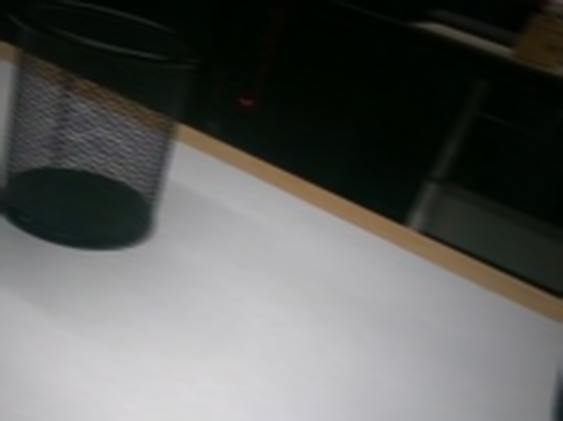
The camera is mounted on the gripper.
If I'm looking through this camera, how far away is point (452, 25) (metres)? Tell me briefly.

Somewhere near 1.49 m.

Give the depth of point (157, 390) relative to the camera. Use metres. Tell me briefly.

Point (157, 390) sits about 0.23 m away.

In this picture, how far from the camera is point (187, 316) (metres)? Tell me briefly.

I'd estimate 0.28 m.

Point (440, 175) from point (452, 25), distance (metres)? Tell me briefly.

Straight line: 0.39 m.

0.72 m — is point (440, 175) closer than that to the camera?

No

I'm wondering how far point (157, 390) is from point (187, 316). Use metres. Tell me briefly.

Somewhere around 0.06 m.

